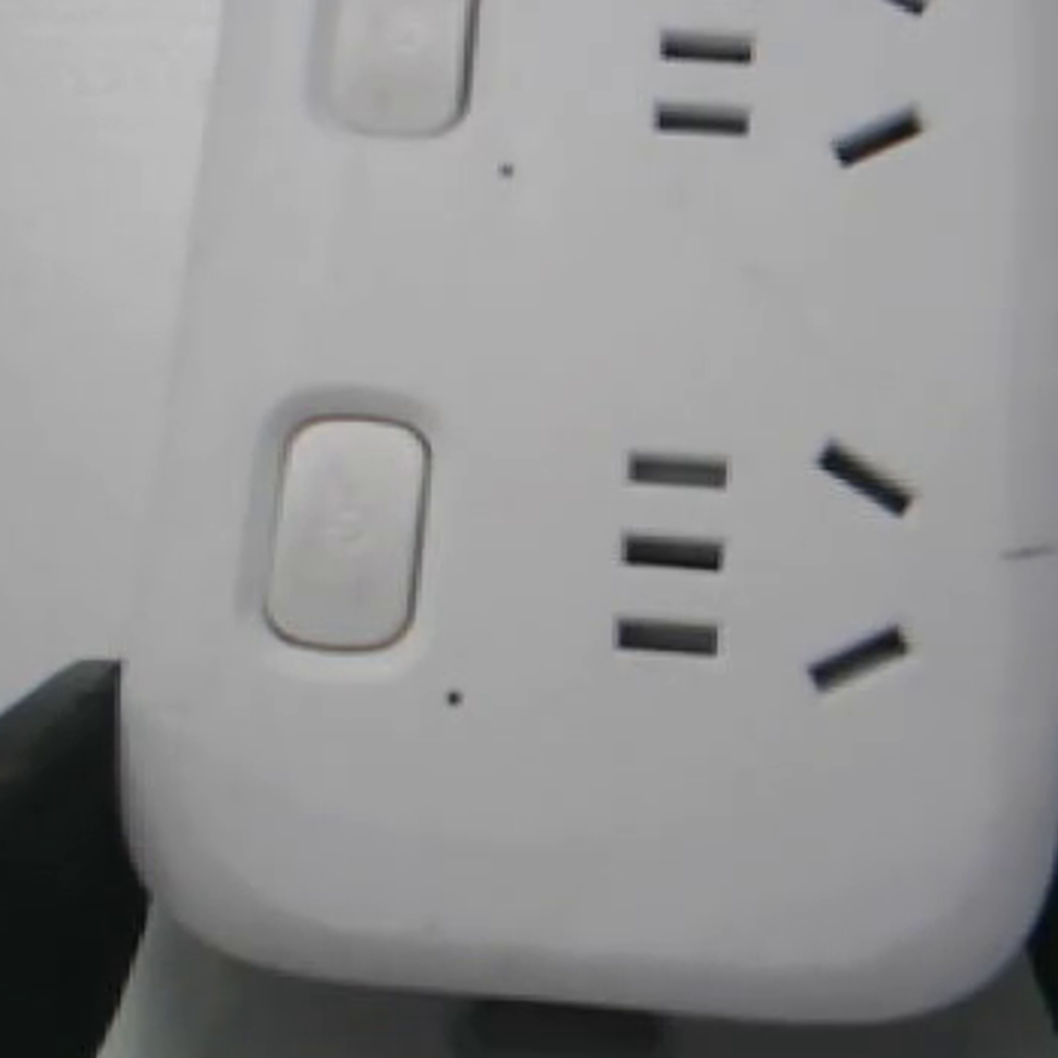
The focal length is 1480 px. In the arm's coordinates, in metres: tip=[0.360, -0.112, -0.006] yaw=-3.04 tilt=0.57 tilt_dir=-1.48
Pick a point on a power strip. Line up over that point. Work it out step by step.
Power strip: at (598, 637)
Spot straight below the gripper: (603, 828)
Error right in the picture: about -0.001 m
Error up in the picture: about 0.014 m
Picture right, in the arm's axes = (cos(yaw), sin(yaw)) = (cos(-3.04), sin(-3.04)) = (-0.995, -0.101)
Picture up, in the arm's axes = (-sin(yaw), cos(yaw)) = (0.101, -0.995)
Move = error right * picture right + error up * picture up = -0.001 * (-0.995, -0.101) + 0.014 * (0.101, -0.995) = (0.002, -0.014) m
Goal = tip + move = (0.360, -0.112) + (0.002, -0.014) = (0.362, -0.126) m
Distance to move = sqrt(0.002^2 + (-0.014)^2) = 0.014 m
Already lined up (within 0.02 m)? 0.014 < 0.02, so yes
